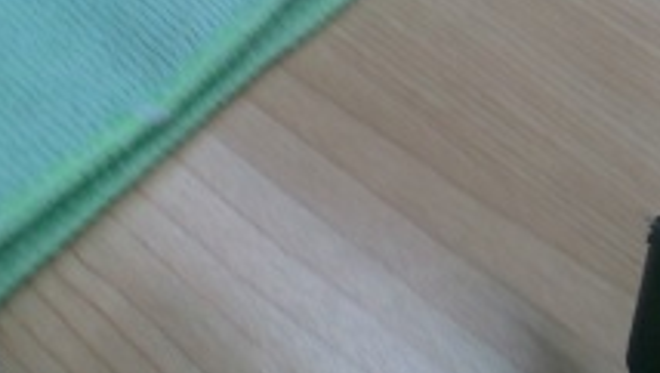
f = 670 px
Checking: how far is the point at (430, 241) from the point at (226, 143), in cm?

The straight-line distance between the point at (430, 241) and the point at (226, 143) is 4 cm.

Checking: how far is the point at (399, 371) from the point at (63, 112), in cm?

The straight-line distance between the point at (399, 371) and the point at (63, 112) is 8 cm.

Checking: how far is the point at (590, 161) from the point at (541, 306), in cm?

The straight-line distance between the point at (590, 161) and the point at (541, 306) is 3 cm.

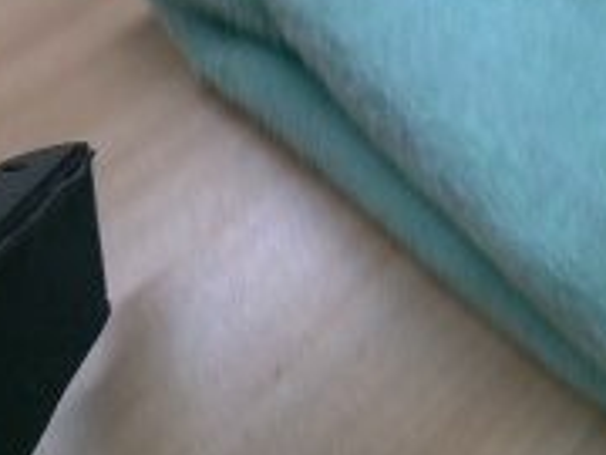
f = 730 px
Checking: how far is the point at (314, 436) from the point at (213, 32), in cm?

The straight-line distance between the point at (314, 436) and the point at (213, 32) is 7 cm.

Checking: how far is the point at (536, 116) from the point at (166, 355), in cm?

The straight-line distance between the point at (536, 116) and the point at (166, 355) is 7 cm.

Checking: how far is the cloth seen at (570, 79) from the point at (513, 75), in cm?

The straight-line distance between the cloth seen at (570, 79) and the point at (513, 75) is 1 cm.

